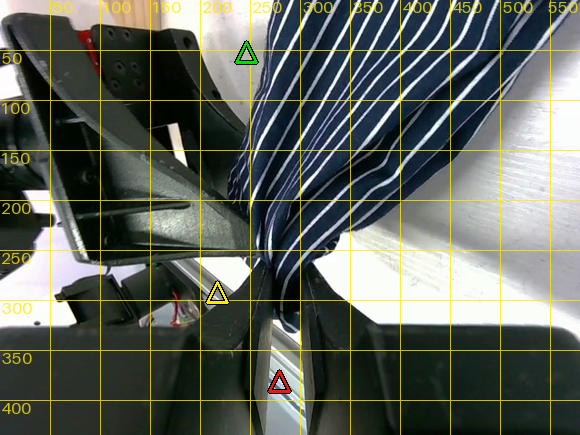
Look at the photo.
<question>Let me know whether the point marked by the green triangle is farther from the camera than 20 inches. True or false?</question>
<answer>False</answer>
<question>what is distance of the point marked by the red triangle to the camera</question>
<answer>14.5 inches</answer>
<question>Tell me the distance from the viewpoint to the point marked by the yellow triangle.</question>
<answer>15.9 inches</answer>
